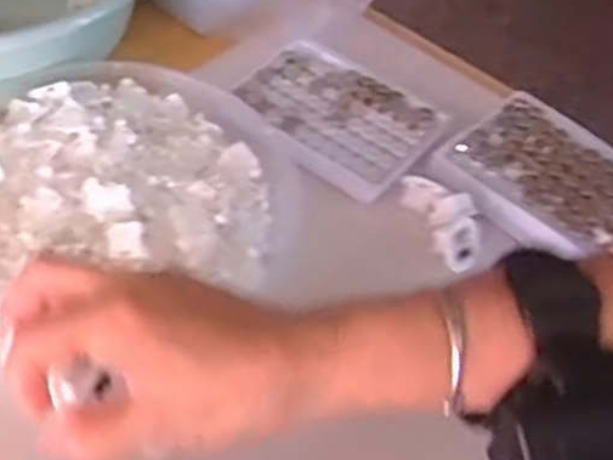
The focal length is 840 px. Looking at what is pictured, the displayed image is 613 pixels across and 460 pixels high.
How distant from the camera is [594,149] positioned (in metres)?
0.578

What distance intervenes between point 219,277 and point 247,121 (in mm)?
122

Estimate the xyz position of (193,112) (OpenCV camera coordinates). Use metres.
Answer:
(-0.076, -0.077, 0.555)

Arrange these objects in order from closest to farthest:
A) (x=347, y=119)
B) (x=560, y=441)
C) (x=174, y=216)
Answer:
(x=560, y=441)
(x=174, y=216)
(x=347, y=119)

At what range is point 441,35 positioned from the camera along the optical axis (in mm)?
2211

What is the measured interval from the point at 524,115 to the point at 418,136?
6.9 cm

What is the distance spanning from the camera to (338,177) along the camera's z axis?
1.789 feet

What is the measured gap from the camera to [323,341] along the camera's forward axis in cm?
31.6

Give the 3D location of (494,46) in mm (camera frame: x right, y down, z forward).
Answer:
(432, -429, 2147)

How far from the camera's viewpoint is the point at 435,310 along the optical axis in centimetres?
32.9

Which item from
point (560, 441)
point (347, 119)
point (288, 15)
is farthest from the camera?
point (288, 15)

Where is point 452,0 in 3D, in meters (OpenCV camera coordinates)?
(0.331, -0.540, 2.142)

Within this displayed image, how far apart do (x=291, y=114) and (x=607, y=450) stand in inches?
13.24

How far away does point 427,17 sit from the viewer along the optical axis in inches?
87.03

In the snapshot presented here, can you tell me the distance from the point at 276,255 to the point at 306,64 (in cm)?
16.8

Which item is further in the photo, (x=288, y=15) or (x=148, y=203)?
(x=288, y=15)

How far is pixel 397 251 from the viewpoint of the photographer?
0.534m

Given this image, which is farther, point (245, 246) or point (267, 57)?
point (267, 57)

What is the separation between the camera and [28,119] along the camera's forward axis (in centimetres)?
52.7

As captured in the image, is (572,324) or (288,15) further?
(288,15)

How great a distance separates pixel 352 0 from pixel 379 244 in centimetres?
22.2

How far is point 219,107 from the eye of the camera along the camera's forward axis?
550 mm
